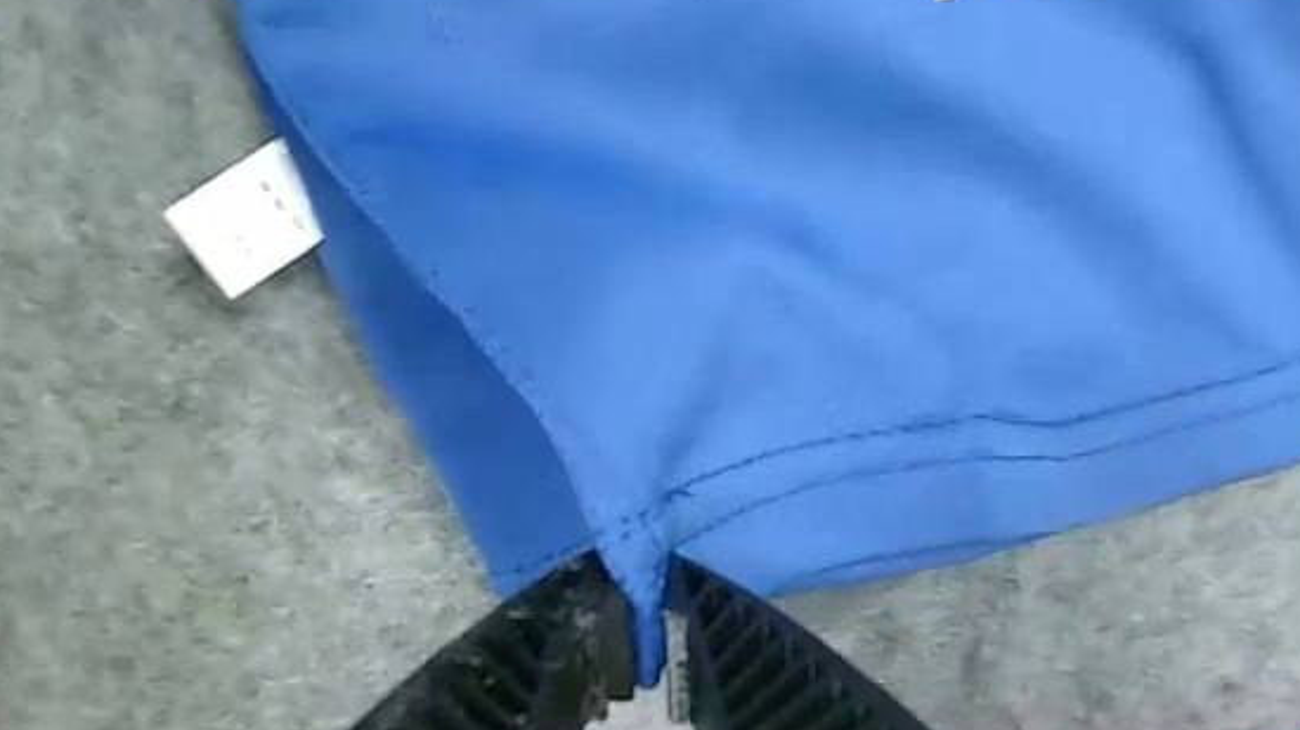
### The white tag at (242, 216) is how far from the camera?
0.142 m

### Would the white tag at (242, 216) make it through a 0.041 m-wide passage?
yes

